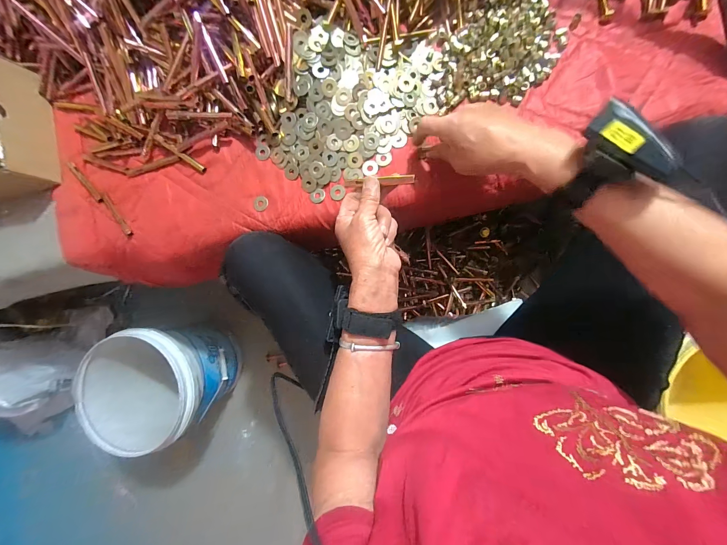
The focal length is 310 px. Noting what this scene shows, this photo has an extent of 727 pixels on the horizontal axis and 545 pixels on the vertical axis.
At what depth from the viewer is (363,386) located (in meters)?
0.33

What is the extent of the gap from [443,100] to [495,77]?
2.59 inches

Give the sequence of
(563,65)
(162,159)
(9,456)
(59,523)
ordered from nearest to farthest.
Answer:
(563,65) → (162,159) → (9,456) → (59,523)

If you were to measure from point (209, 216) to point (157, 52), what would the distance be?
0.764 feet

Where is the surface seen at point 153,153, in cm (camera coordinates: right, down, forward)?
(-31.8, -17.9, 46.6)

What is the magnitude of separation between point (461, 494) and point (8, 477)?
140.4 cm

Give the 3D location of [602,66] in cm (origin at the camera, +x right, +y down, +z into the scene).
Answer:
(28.8, -24.8, 37.3)

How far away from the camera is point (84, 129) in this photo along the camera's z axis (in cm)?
49.5

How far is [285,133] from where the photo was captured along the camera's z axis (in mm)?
429

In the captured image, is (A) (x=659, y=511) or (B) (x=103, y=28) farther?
(B) (x=103, y=28)

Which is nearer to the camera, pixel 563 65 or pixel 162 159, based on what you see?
pixel 563 65

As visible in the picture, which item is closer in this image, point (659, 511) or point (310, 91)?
point (659, 511)

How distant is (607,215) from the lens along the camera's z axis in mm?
263

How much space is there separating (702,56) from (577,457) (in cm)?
47.6

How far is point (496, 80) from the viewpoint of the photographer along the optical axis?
388 millimetres

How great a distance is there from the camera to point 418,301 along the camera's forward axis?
0.63 m

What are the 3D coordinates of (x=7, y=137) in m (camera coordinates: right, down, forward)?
(-0.536, -0.203, 0.464)

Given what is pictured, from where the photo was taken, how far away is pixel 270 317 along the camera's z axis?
416 mm

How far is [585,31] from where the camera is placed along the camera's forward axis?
38.5 centimetres

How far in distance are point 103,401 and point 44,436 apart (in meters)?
0.55

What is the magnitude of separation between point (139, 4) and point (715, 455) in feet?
2.47

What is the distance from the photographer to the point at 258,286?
0.41 metres

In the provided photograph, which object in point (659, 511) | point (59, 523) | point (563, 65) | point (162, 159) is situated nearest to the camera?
point (659, 511)
